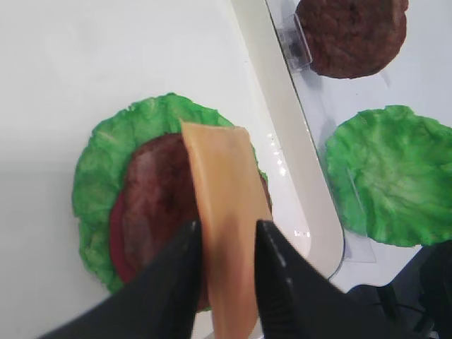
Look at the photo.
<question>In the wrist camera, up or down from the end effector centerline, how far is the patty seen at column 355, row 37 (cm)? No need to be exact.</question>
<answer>up 6</answer>
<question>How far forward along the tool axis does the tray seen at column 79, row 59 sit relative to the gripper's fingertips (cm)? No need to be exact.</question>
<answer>10</answer>
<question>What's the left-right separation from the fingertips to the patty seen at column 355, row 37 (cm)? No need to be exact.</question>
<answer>right 10</answer>
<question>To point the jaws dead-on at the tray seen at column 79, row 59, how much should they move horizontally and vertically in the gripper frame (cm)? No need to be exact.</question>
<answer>left 8; up 5</answer>
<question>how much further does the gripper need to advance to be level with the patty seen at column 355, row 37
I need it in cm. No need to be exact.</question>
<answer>17</answer>
